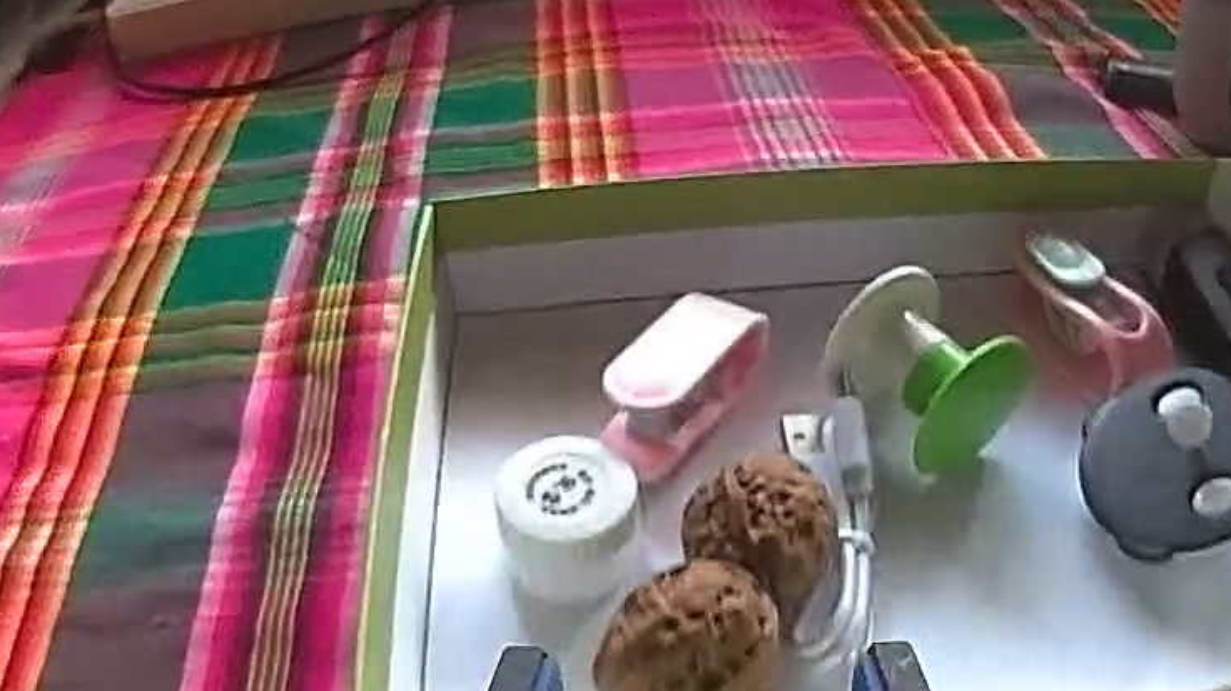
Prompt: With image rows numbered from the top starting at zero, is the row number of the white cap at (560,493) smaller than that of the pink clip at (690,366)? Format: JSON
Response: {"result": "no"}

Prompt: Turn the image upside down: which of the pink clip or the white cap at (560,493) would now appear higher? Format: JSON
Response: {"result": "the white cap"}

